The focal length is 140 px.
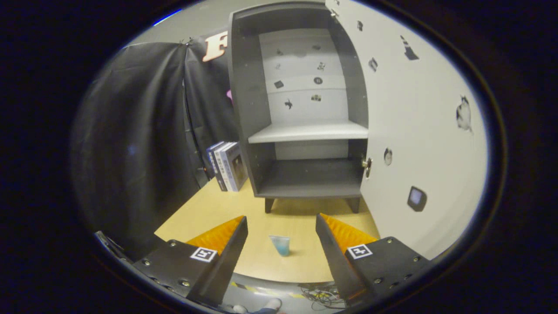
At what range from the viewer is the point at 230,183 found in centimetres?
69.3

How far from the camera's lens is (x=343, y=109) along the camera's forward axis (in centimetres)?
55.3

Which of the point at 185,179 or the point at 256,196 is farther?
the point at 185,179

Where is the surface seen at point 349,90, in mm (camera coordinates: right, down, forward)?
(267, -328, 455)

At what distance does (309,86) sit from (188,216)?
2.890ft

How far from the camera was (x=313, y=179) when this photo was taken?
1.650ft

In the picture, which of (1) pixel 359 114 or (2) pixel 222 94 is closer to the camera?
(1) pixel 359 114

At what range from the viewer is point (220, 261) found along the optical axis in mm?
62

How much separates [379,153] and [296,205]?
1.309 feet

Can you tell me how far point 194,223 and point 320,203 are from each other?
55.7 cm

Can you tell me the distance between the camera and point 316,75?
0.507 meters

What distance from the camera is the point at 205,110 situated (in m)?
0.782

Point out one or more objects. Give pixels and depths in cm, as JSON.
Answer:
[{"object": "wooden table", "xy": [209, 209], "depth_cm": 58.0}, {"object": "pale shelf", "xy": [309, 132], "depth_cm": 37.4}, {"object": "cabinet", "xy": [301, 109], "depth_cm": 59.1}]

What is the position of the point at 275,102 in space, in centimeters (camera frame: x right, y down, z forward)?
(-3.2, -31.5, 59.6)

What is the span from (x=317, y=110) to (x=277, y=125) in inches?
7.70

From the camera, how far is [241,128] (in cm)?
36.9

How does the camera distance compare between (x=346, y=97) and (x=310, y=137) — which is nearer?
(x=310, y=137)

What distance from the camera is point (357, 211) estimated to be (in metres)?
0.450
